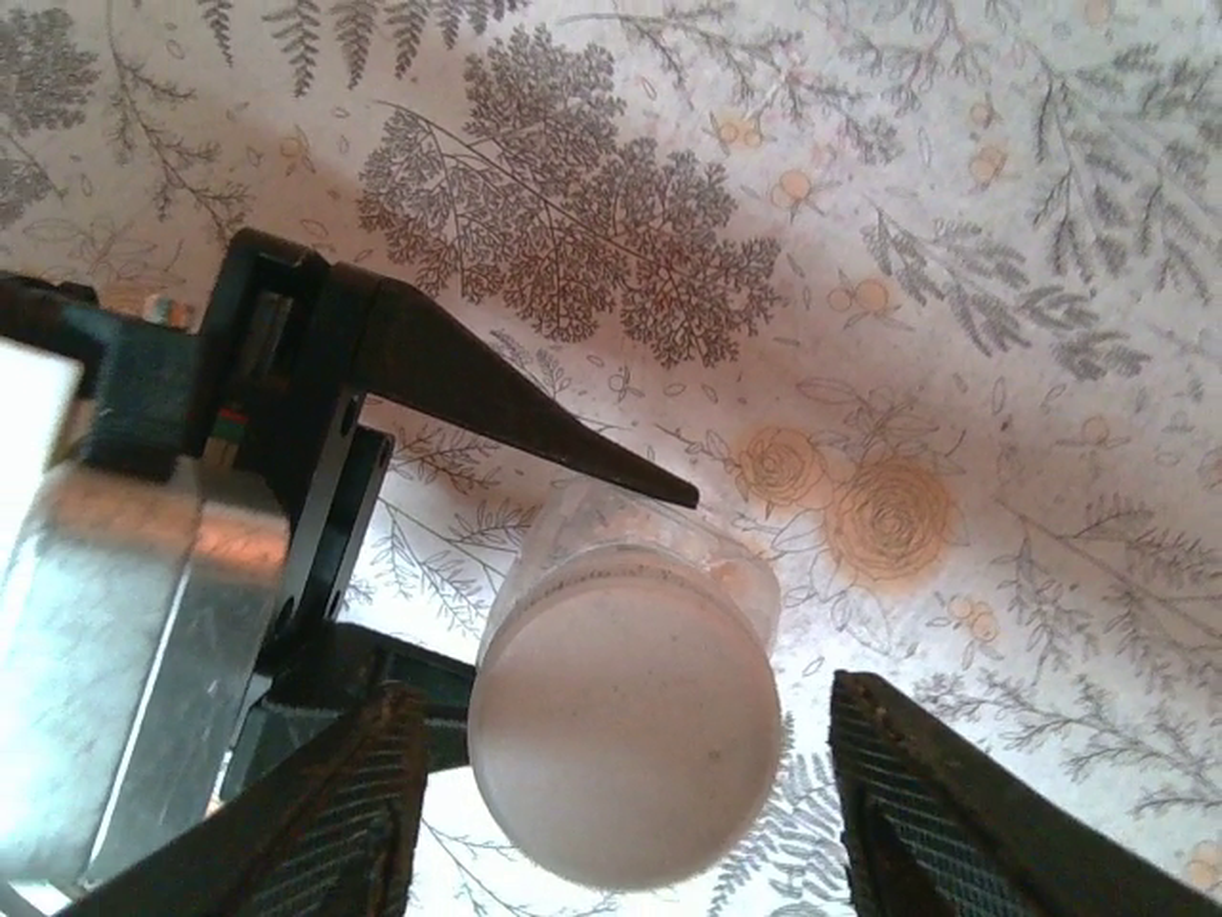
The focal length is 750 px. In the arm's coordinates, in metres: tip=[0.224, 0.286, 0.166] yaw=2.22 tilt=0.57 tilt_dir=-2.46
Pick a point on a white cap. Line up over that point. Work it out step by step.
White cap: pixel (627, 717)
Where the gripper would land: (629, 714)
Error right in the picture ≈ 0.001 m
Error up in the picture ≈ 0.001 m
Picture right, in the arm's axes = (cos(yaw), sin(yaw)) = (cos(2.22), sin(2.22)) = (-0.605, 0.797)
Picture up, in the arm's axes = (-sin(yaw), cos(yaw)) = (-0.797, -0.605)
Move = error right × picture right + error up × picture up = 0.001 × (-0.605, 0.797) + 0.001 × (-0.797, -0.605) = (-0.001, 0.000) m
Target = tip + move = (0.224, 0.286) + (-0.001, 0.000) = (0.223, 0.286) m
Distance to move = √((-0.001)² + 0.000²) = 0.001 m
Already lined up (within 0.02 m)? 0.001 < 0.02, so yes
